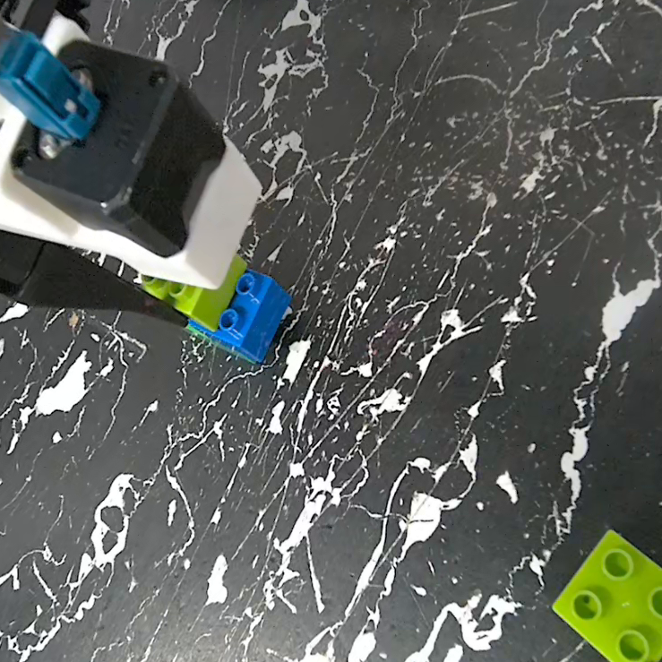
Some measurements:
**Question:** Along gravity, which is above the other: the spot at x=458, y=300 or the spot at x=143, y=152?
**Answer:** Of the spot at x=458, y=300 and the spot at x=143, y=152, the spot at x=143, y=152 is higher.

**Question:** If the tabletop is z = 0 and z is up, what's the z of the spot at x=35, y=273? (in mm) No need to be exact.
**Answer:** Measured up from the tabletop, the spot at x=35, y=273 is at 127mm.

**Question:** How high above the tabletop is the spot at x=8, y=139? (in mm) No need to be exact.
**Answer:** Relative to the tabletop, the height of the spot at x=8, y=139 is 174mm.

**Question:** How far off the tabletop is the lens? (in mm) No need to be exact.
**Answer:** The lens's height over the tabletop is 242mm.

